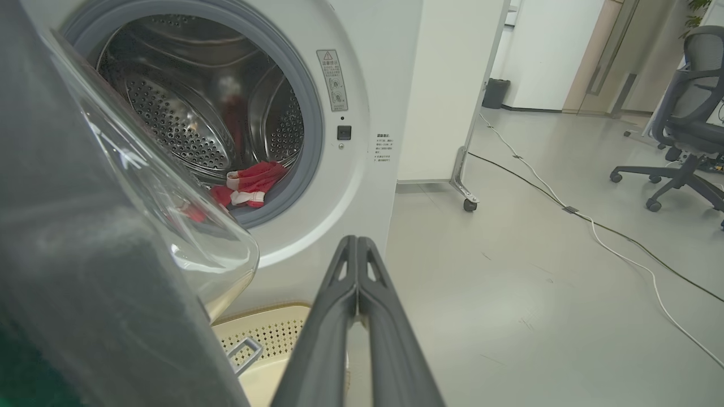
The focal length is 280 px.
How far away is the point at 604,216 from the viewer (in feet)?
3.97

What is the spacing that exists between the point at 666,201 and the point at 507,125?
4.415 ft

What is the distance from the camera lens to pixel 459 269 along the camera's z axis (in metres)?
0.86

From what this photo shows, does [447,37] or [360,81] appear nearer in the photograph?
[360,81]

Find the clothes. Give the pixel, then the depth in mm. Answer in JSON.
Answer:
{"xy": [251, 183], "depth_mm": 471}

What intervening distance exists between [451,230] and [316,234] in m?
0.68

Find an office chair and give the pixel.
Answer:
(684, 124)

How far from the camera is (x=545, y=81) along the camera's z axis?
2.88 m

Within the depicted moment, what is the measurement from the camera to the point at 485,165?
161.7 cm

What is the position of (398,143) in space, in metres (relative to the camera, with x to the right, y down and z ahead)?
(0.054, -0.117, 0.426)

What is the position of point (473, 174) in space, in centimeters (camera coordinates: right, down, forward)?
(59.4, -24.0, 149.1)

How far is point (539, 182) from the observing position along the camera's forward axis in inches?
57.93

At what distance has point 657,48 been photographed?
280.9 centimetres

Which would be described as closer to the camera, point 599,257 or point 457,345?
point 457,345

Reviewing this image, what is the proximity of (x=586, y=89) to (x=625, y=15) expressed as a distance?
763 mm

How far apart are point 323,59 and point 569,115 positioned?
13.057 feet

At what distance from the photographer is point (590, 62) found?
2864 millimetres

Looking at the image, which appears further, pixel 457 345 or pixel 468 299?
pixel 468 299

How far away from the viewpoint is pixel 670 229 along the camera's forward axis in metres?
1.17
